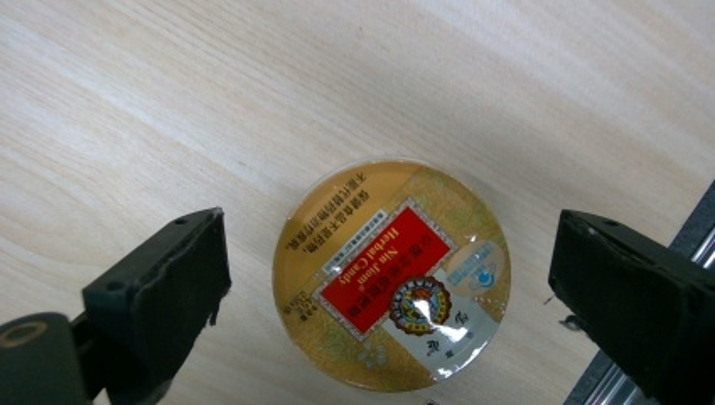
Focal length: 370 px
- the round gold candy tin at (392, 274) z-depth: 10.7 cm.
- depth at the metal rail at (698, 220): 12.8 cm.
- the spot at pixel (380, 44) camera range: 12.4 cm.
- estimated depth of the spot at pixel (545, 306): 13.1 cm.
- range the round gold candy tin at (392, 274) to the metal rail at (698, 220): 11.3 cm.
